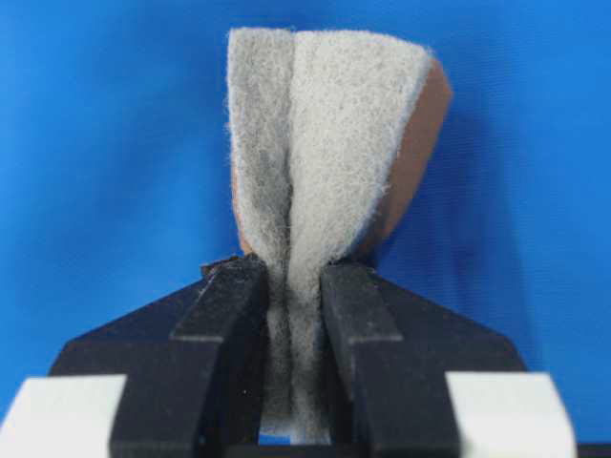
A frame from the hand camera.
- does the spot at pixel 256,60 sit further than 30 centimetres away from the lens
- No
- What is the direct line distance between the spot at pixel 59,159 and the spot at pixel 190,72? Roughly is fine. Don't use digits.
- Five centimetres
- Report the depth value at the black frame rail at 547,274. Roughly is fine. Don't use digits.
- Black frame rail not visible
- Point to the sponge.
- 325,162
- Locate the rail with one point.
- No rail visible
